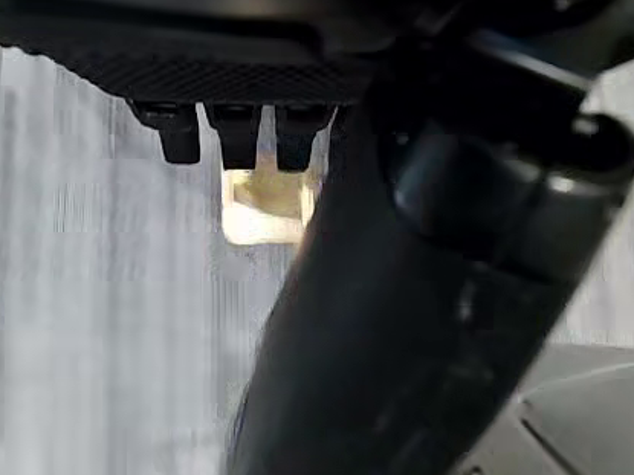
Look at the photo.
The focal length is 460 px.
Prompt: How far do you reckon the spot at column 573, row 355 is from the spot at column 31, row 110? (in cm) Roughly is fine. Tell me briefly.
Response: Approximately 66 centimetres.

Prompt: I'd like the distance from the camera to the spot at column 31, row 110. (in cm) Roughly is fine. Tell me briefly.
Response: 58 centimetres, roughly.

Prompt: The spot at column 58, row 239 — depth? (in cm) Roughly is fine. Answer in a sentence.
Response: That's 57 centimetres.

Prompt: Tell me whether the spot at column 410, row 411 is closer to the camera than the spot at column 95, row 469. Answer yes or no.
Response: yes

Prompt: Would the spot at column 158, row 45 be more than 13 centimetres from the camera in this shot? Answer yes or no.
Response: no

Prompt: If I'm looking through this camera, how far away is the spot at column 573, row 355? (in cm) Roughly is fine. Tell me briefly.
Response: 17 centimetres.

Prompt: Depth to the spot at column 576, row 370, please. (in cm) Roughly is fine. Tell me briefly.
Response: About 15 centimetres from the camera.

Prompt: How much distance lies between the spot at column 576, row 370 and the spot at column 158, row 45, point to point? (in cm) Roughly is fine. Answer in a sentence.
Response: The distance is about 15 centimetres.

